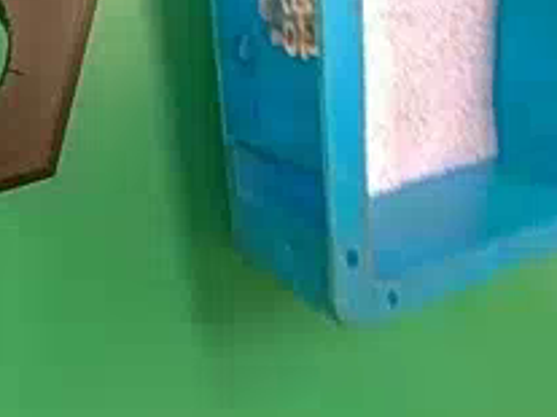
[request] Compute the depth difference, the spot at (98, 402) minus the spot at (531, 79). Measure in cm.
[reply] -7.2 centimetres
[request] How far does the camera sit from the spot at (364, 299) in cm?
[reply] 27.3 centimetres
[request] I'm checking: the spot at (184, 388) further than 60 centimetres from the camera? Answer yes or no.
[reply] no
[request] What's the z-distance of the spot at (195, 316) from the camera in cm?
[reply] 35.1 centimetres
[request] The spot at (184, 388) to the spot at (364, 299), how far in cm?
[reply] 14.7 centimetres
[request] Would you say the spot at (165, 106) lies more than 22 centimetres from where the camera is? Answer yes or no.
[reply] yes
